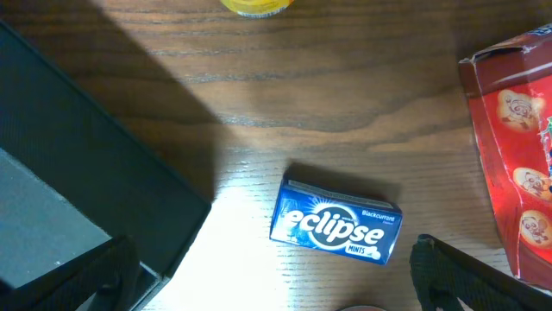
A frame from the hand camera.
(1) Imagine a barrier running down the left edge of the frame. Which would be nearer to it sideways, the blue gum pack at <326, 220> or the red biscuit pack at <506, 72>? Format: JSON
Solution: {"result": "the blue gum pack"}
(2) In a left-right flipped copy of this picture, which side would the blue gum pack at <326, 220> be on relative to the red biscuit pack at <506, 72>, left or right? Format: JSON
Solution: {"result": "right"}
